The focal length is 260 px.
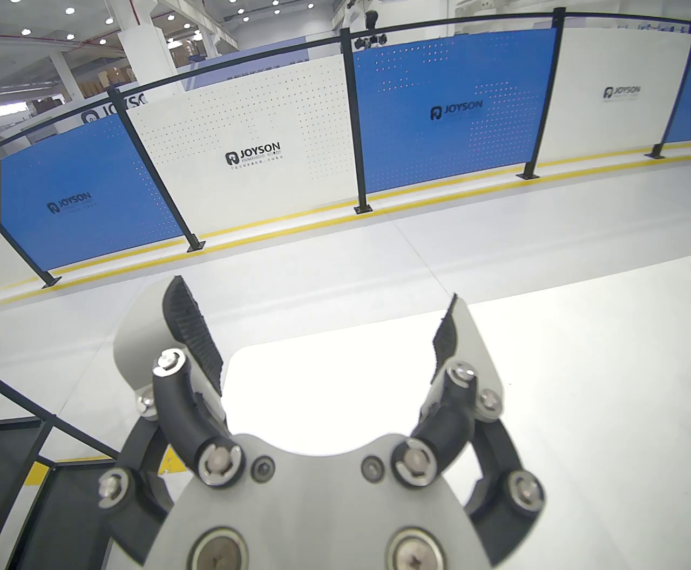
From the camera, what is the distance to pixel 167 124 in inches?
64.86

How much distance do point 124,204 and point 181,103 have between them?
3.006 ft

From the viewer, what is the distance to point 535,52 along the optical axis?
1.586 metres

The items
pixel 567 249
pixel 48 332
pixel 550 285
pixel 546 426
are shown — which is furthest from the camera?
pixel 48 332

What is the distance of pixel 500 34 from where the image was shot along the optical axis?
1516 millimetres

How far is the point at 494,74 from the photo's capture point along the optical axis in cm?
166.4

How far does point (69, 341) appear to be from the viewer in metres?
1.584

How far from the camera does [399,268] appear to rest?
154.1 cm

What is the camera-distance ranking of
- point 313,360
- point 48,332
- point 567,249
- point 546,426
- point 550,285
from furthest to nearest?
point 48,332, point 567,249, point 550,285, point 313,360, point 546,426

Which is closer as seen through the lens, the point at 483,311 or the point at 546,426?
the point at 546,426

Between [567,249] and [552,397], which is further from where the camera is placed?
[567,249]

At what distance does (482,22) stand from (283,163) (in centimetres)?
158.0

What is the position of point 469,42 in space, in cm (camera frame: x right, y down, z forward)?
(92.5, -158.5, 154.0)

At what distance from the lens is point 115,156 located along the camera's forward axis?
1.718 m

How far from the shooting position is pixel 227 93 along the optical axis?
5.193ft

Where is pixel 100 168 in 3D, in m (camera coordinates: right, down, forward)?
(-1.627, -0.860, 1.746)

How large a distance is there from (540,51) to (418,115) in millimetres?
929

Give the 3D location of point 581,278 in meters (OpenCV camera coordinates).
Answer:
(1.295, -0.046, 1.238)

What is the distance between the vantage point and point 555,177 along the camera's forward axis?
6.579 feet

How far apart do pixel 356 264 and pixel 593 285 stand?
1250mm

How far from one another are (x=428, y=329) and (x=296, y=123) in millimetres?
1813

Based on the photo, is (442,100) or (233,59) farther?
(442,100)

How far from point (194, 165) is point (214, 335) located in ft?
4.170
